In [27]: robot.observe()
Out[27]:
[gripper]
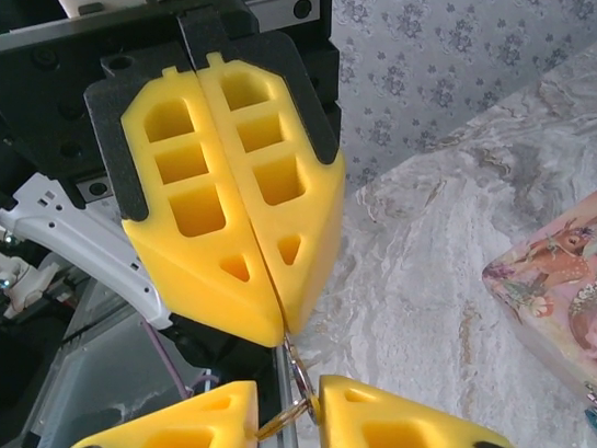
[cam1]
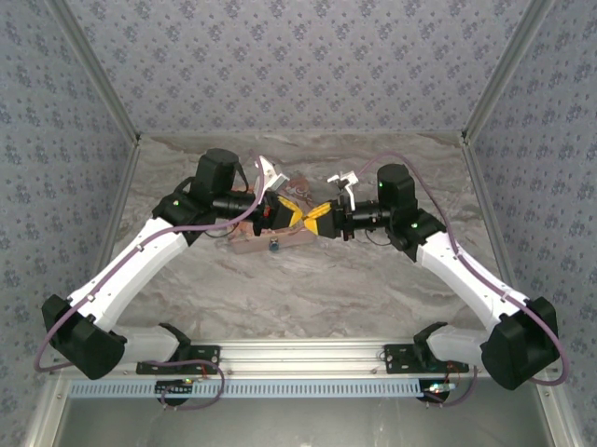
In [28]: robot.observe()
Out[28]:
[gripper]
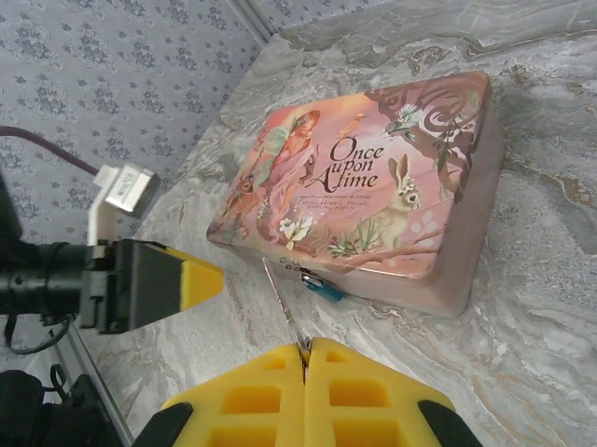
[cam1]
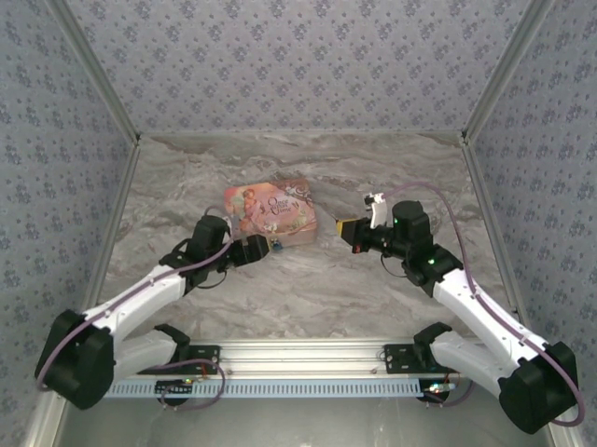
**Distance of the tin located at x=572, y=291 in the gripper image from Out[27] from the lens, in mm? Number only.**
298

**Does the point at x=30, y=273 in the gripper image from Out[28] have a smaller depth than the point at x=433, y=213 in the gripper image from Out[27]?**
Yes.

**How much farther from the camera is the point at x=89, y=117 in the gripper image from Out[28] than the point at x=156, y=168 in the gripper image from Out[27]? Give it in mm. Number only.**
565

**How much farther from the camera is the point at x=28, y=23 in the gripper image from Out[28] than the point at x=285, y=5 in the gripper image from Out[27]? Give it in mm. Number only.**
442

